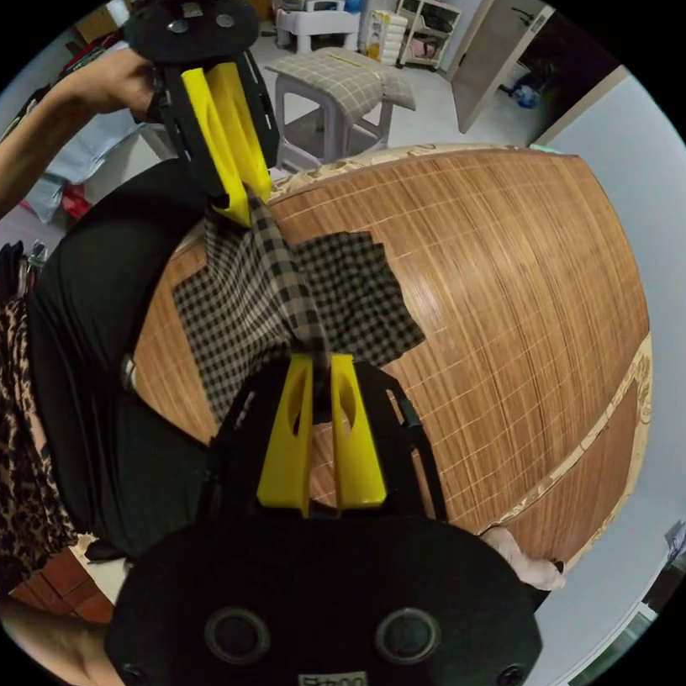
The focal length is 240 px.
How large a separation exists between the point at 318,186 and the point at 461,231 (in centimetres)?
32.7

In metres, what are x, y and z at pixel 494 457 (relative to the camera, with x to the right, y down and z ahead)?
(0.368, 0.261, 0.452)

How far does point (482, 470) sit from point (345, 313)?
0.48 m

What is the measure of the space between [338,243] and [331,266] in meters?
0.05

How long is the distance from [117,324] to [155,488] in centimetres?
36.1

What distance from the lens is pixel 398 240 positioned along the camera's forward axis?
0.45 meters

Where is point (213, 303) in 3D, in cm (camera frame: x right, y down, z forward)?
(-23.0, -7.5, 38.2)

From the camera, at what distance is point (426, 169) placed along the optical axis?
0.47 metres

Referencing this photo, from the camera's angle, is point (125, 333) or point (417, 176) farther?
point (417, 176)

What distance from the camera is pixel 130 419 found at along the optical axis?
35.8cm

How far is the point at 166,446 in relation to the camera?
36.2cm

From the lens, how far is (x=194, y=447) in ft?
1.24

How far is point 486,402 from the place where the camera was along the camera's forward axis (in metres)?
0.46

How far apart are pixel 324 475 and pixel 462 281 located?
49.4cm

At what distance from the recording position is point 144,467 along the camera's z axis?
0.34 meters

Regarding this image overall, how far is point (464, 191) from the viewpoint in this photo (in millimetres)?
477

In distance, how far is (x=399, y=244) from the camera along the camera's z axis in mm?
451

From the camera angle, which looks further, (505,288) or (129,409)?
(505,288)

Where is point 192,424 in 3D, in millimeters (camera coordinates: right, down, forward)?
(-310, 162, 401)

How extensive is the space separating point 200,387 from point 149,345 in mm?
161
